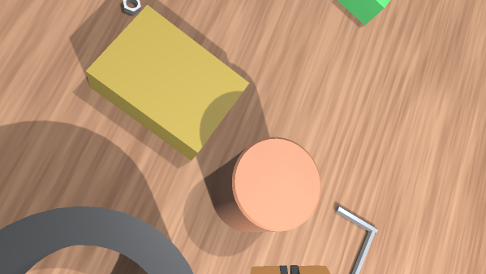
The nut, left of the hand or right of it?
Left.
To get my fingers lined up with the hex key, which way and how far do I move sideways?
6.2 centimeters to the right.
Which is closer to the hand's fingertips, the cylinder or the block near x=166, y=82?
The cylinder.
